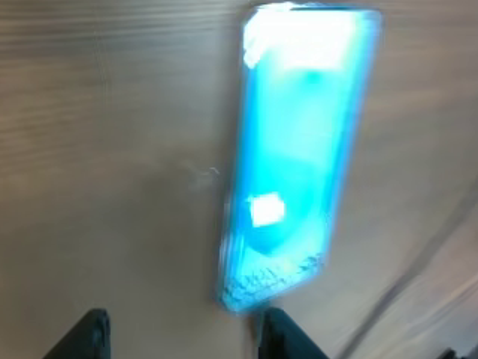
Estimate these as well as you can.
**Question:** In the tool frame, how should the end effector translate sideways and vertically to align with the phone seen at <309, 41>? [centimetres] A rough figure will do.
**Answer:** right 5; up 3

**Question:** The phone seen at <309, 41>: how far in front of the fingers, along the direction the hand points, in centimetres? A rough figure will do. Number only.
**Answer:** 13

